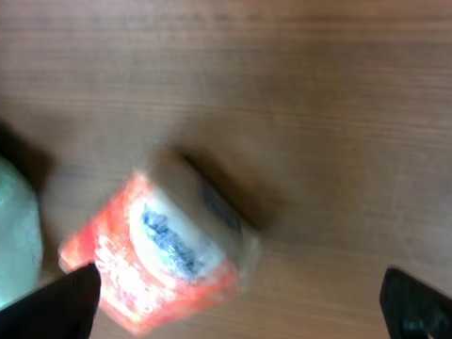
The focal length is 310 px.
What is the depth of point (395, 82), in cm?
9.0
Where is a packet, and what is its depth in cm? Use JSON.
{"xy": [169, 241], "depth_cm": 10.5}
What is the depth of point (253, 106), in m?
0.104
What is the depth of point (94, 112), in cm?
12.1
